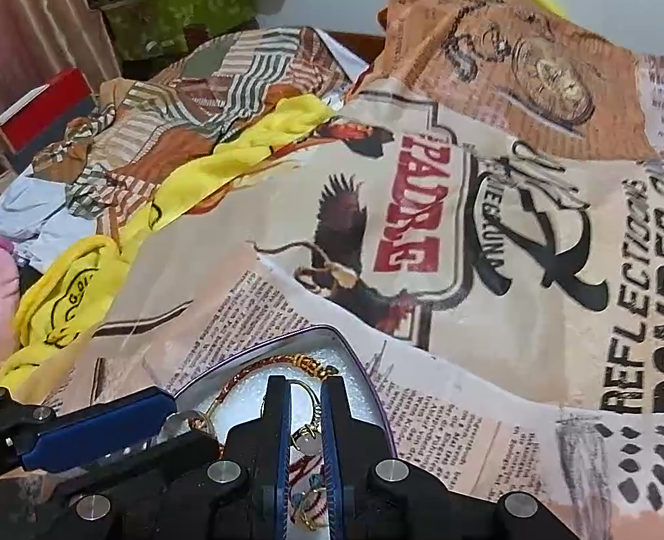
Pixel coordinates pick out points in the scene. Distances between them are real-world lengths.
1. Any idea how far point column 172, row 209 is from point column 563, row 338? No need to be exact.
About 36 cm.
2. What's the camera's distance to point column 628, row 330? No need to be exact.
About 19 cm.
3. how far away is point column 172, row 209 from the camera in this shot
No need to be exact.
About 39 cm.
4. Camera-to-point column 499, row 336 range? No need to be exact.
About 21 cm.
5. If I'm looking through this camera, how far away is point column 127, row 308? No need to be exact.
About 27 cm.
6. Roughly how far is point column 499, row 336 from point column 127, row 308 in the actual scene? No need to be exact.
About 24 cm.
7. Depth to point column 214, row 208, please. No need to be exact.
About 28 cm.
